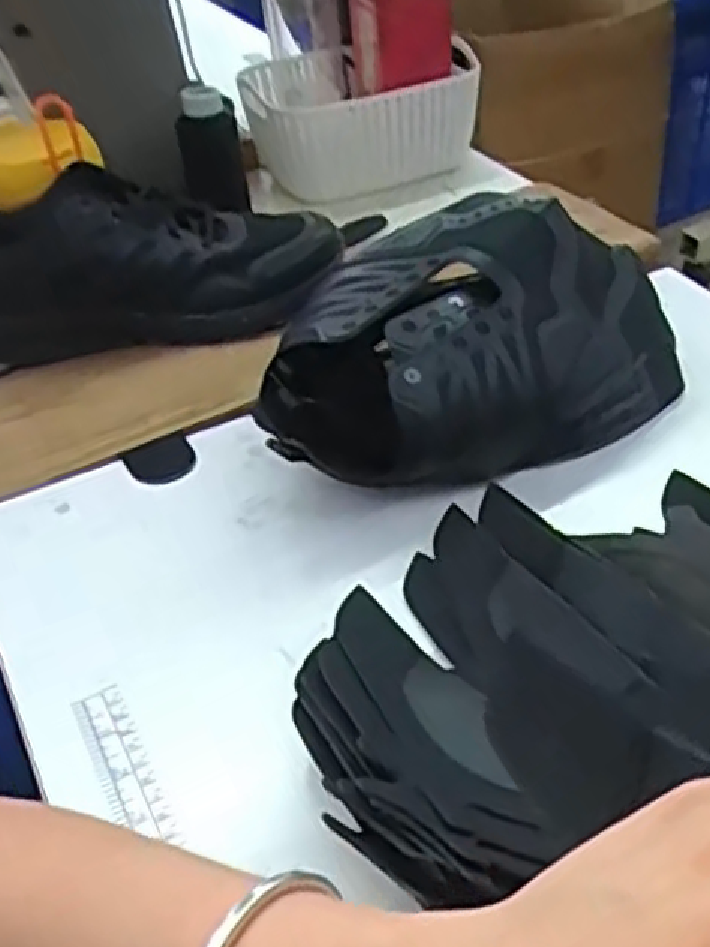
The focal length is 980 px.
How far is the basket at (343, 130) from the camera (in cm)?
96.7
